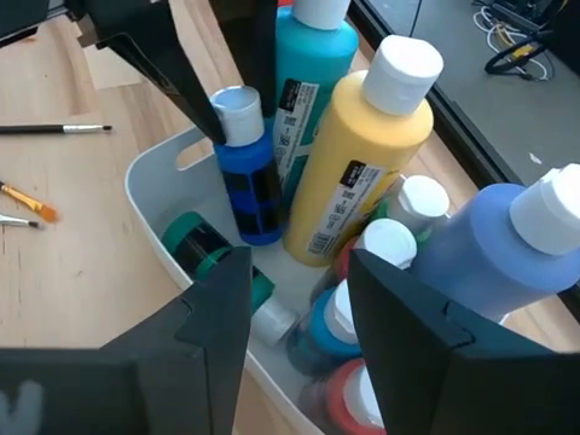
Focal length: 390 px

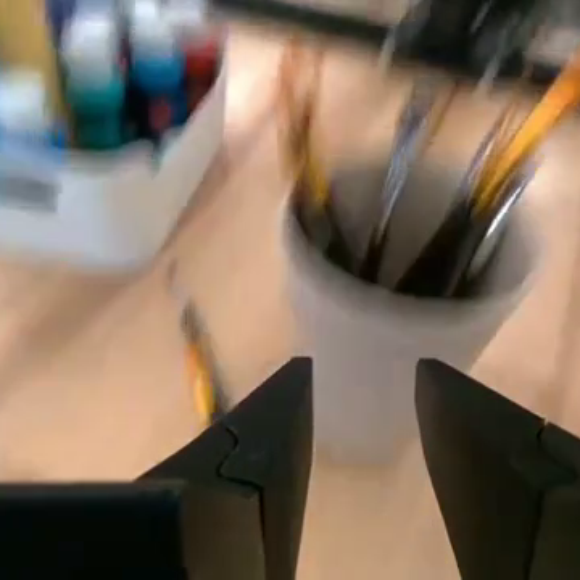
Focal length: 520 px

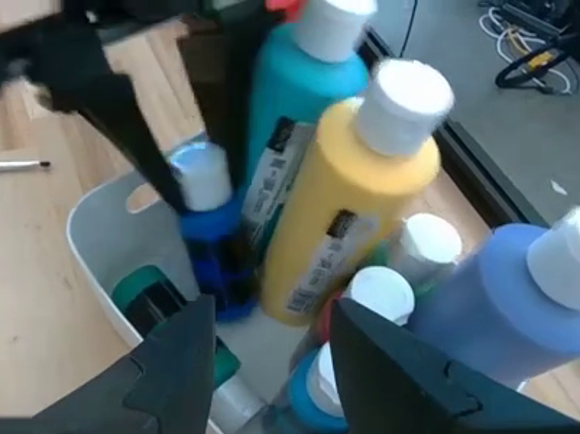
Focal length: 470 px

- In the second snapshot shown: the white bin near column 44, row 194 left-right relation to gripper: left
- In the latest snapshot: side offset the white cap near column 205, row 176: left by 2.6 cm
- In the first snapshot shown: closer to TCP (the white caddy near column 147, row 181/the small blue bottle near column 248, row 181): the small blue bottle
